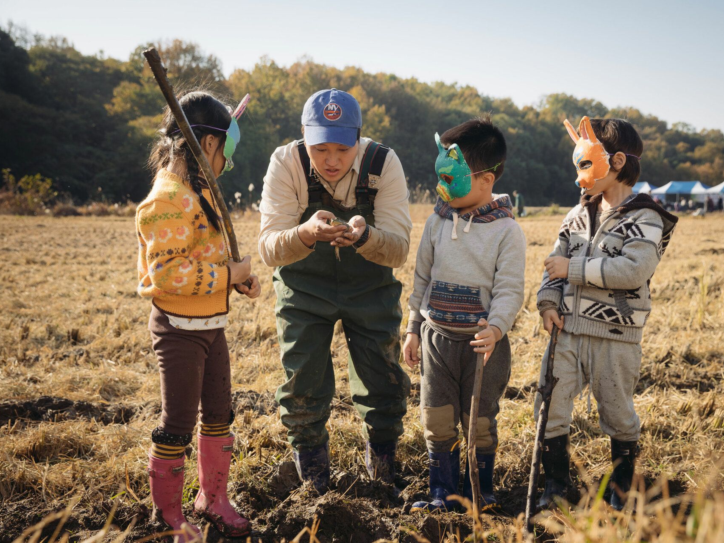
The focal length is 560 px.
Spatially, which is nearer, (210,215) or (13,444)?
(210,215)

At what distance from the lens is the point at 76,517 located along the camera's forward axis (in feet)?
8.13

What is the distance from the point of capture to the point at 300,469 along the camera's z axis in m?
2.96

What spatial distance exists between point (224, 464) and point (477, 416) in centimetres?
124

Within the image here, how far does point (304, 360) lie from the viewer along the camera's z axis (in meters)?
2.96

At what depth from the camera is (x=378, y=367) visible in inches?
121

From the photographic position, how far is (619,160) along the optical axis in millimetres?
2701

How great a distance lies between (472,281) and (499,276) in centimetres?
13

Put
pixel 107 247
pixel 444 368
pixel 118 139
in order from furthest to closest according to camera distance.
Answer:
pixel 118 139 > pixel 107 247 > pixel 444 368

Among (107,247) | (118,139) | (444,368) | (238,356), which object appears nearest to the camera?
(444,368)

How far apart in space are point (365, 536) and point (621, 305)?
159cm

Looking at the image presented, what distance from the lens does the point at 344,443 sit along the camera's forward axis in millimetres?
3351

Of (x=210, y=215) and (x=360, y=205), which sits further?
(x=360, y=205)

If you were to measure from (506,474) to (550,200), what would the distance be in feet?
215

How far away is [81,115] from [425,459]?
38648 millimetres

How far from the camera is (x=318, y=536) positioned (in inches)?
97.6

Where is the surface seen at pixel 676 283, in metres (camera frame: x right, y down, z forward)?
(4.13, 0.16, 7.35)

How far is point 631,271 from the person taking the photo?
2.53m

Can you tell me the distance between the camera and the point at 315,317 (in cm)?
301

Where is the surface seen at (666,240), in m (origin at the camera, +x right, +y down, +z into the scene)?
(1.46, -0.15, 2.68)

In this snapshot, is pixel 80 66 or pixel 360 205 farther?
pixel 80 66

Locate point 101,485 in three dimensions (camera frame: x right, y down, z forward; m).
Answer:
(-1.30, 1.06, 2.76)

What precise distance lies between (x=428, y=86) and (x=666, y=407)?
7903cm
